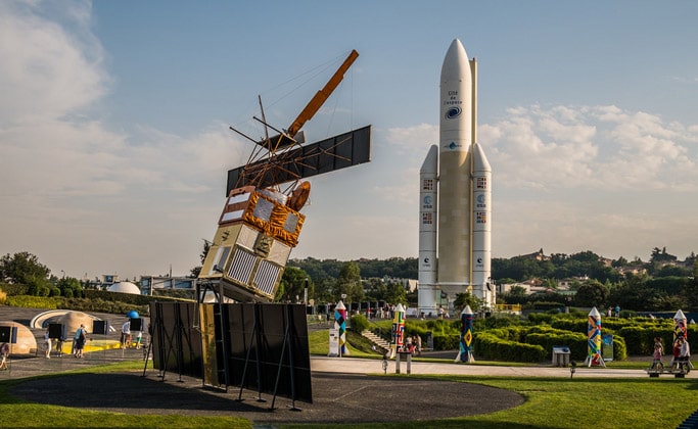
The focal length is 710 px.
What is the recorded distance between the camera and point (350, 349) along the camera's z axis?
48.9m

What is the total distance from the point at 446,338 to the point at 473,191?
2470 cm

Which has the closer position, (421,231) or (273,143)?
(273,143)

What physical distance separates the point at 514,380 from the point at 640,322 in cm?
3302

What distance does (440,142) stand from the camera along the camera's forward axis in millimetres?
78875

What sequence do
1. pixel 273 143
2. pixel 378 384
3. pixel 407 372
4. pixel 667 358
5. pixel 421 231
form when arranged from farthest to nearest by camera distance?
pixel 421 231 > pixel 667 358 > pixel 273 143 > pixel 407 372 > pixel 378 384

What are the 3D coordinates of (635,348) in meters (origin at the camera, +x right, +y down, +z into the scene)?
(18.65, 8.76, 46.47)

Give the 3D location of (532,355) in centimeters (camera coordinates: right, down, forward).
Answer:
(1059, 815, 4106)

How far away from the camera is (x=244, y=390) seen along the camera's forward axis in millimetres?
22953

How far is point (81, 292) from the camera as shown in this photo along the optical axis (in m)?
79.2

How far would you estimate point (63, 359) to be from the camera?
35094 millimetres

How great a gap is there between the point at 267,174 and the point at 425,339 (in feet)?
90.8

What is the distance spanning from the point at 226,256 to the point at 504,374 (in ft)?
43.0

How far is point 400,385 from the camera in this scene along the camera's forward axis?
973 inches

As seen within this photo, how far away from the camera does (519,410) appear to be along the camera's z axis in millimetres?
19344

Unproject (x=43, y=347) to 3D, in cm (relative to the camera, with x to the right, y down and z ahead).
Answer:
(-1690, 738, 3944)

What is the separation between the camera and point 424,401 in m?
20.8

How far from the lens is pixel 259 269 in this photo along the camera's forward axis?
31.2m

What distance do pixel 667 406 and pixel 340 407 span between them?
31.0 feet

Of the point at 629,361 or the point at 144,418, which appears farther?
the point at 629,361

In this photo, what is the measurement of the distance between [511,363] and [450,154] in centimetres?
4151

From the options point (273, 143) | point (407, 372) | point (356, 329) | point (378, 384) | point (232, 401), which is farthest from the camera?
point (356, 329)

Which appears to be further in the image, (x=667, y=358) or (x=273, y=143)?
(x=667, y=358)
